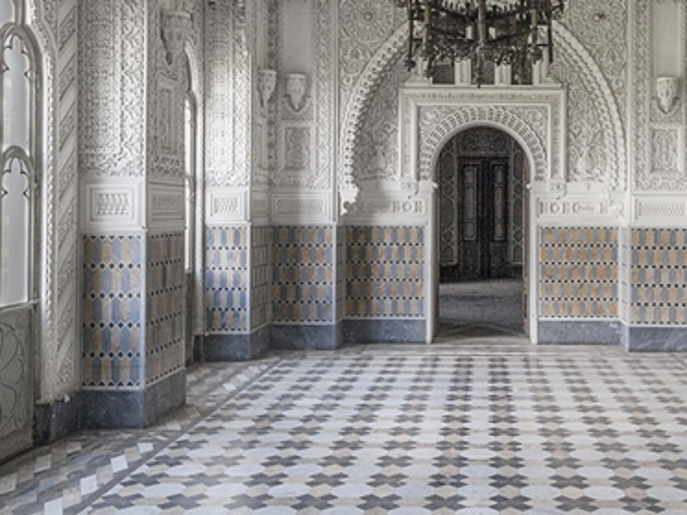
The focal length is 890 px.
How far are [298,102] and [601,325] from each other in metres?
3.71

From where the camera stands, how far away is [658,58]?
8.24m

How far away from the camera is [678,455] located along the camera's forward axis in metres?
4.74

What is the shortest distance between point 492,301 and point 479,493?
9.14m

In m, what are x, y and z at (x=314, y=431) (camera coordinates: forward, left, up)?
(5.54, 0.15, -1.05)

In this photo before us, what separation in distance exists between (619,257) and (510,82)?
2063 mm

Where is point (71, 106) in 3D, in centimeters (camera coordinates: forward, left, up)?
(554, 157, 90)

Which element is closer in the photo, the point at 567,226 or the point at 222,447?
the point at 222,447

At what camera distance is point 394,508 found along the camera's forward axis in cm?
404

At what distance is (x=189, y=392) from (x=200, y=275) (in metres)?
1.51

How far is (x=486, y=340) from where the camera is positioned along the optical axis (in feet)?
30.1

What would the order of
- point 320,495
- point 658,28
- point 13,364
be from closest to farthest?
1. point 320,495
2. point 13,364
3. point 658,28

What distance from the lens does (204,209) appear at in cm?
813

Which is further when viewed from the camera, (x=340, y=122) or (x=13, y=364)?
(x=340, y=122)

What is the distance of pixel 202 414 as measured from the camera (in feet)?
20.0

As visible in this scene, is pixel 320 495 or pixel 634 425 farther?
pixel 634 425

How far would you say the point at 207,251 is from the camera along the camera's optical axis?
8.18 meters

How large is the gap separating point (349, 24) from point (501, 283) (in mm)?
8905

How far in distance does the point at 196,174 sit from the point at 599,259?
13.0ft

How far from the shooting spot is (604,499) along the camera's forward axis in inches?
159

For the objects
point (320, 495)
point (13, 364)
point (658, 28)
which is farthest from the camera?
point (658, 28)

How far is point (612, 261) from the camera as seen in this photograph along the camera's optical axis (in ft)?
28.5

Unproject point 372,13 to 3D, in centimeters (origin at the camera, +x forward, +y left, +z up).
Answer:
(863, -31, 236)
